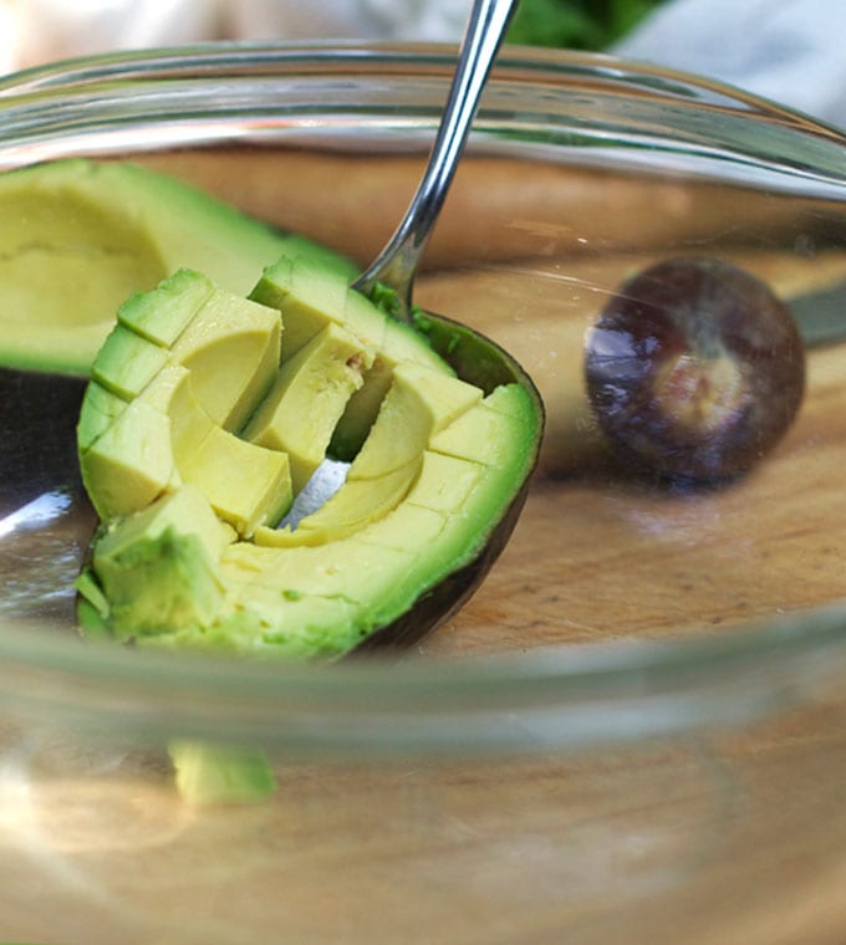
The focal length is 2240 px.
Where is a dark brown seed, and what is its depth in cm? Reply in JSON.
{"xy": [694, 368], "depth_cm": 37.7}
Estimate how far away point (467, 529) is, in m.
0.299
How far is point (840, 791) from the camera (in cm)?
27.7
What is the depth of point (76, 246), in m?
0.376
